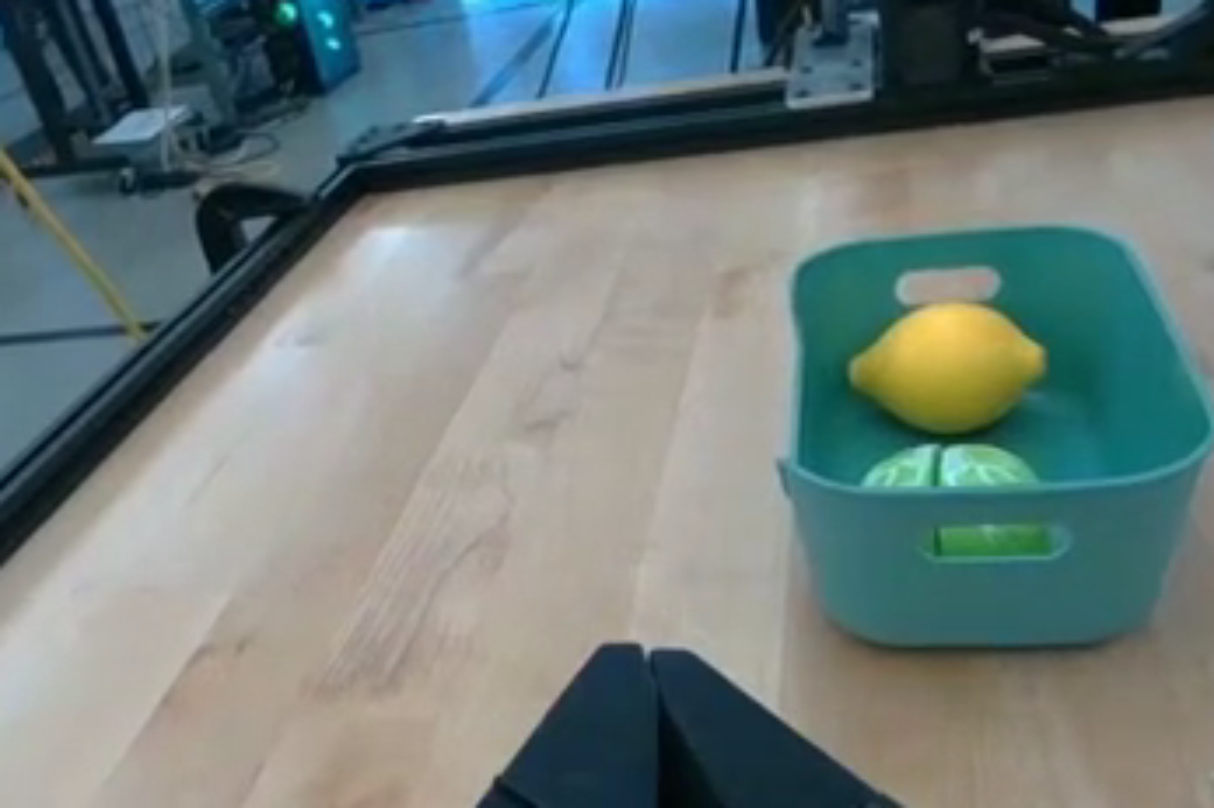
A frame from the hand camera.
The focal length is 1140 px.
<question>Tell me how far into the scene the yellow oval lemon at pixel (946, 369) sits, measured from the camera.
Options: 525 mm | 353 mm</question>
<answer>353 mm</answer>
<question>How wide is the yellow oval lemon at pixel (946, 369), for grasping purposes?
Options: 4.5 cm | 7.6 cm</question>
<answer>4.5 cm</answer>
